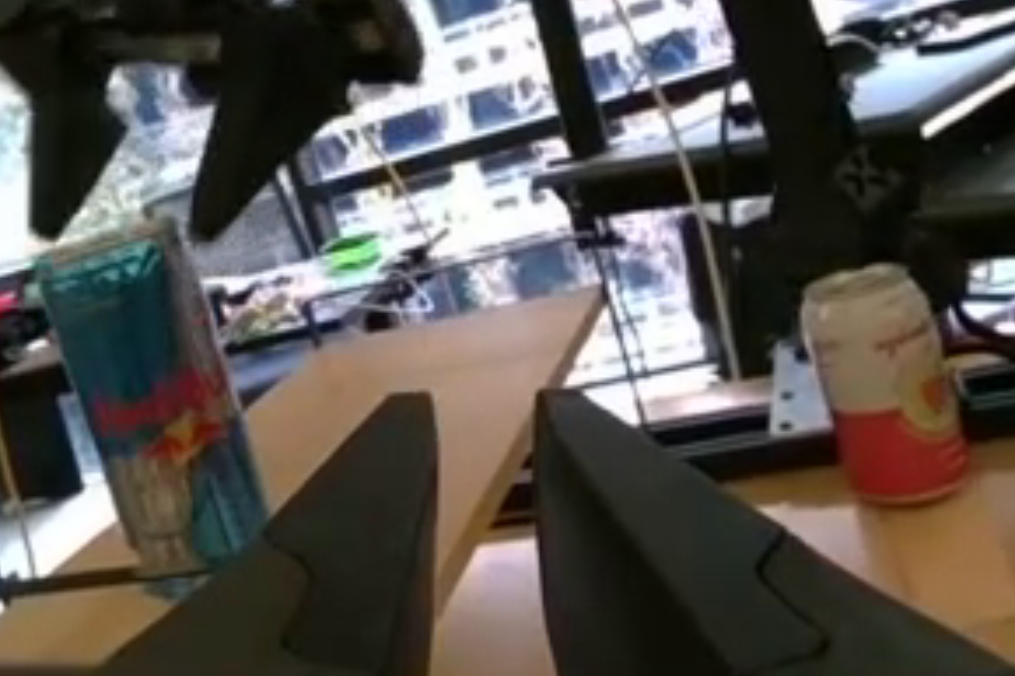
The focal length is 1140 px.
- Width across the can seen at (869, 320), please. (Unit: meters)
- 0.065 m, roughly.
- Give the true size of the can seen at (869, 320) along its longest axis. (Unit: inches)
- Estimated 5.0 in.
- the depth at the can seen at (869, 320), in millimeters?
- About 607 mm.
